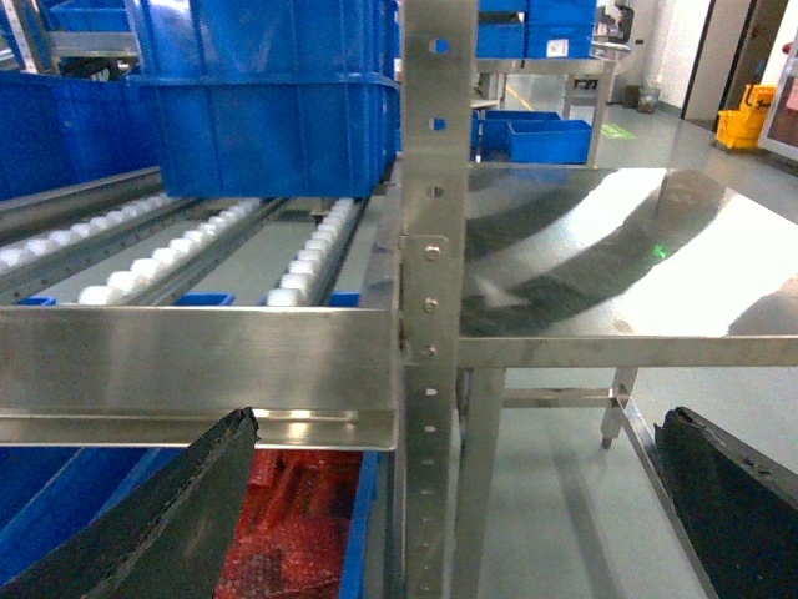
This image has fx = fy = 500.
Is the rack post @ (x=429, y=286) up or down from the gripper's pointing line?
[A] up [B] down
[B] down
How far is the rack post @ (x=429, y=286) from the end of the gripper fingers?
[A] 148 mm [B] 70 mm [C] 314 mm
[C] 314 mm
